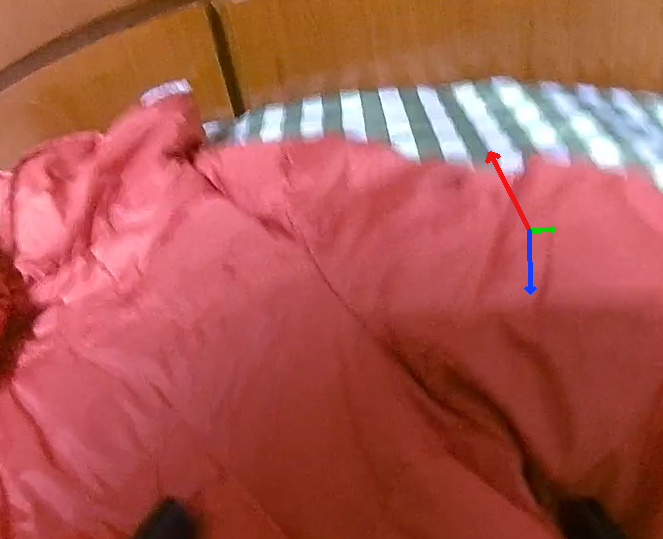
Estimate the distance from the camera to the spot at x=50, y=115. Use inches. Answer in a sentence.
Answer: The camera is 14.7 inches from the spot at x=50, y=115.
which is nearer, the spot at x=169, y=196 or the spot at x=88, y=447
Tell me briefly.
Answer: the spot at x=88, y=447
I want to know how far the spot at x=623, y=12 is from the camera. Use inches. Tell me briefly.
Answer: Approximately 12.6 inches.
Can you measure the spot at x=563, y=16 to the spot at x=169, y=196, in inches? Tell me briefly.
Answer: Approximately 13.2 inches.
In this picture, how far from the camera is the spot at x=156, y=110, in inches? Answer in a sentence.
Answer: It's roughly 10.1 inches from the lens.
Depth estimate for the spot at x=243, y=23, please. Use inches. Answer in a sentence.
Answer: The spot at x=243, y=23 sits about 13.5 inches away.
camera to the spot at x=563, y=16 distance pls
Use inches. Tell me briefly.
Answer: Approximately 13.0 inches.
